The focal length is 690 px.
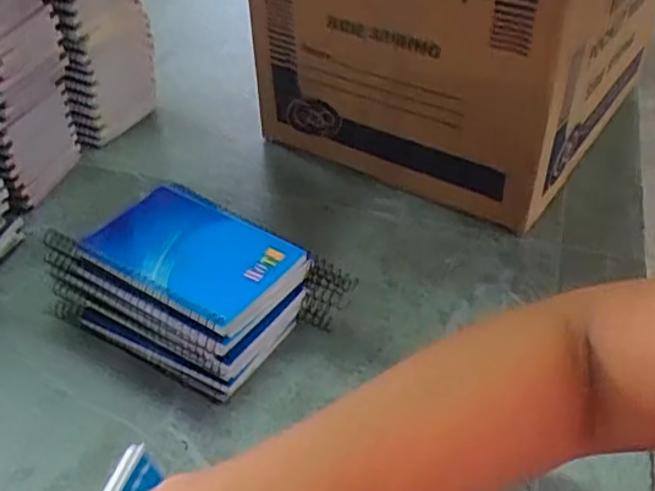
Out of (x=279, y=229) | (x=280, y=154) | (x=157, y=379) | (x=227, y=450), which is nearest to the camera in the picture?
(x=227, y=450)

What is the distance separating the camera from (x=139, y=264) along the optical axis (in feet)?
1.430

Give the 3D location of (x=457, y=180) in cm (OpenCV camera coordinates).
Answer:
(10.6, -5.3, 56.4)

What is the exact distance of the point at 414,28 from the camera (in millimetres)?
487

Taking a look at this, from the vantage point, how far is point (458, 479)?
282mm

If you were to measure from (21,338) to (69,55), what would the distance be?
27.5 cm

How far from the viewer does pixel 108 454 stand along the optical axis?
0.416 meters

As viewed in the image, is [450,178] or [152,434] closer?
[152,434]

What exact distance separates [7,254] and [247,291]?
26.9 cm

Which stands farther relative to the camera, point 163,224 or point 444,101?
point 444,101

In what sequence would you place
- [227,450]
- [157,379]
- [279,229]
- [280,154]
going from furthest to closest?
[280,154] > [279,229] > [157,379] > [227,450]

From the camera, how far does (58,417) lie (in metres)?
0.438

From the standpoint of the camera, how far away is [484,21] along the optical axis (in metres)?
0.448

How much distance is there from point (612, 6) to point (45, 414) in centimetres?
51.6

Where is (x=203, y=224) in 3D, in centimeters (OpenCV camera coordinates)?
(-8.2, -1.4, 45.9)

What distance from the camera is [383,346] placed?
48.4cm

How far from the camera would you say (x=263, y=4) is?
59.0 cm

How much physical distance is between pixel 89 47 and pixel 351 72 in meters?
0.256

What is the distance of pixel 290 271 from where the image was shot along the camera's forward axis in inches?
17.08

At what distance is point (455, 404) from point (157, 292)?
216 millimetres

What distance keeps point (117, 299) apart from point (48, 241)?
0.073 meters

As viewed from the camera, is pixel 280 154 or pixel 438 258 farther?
pixel 280 154

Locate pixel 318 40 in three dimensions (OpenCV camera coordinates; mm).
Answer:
(-8, -175, 590)
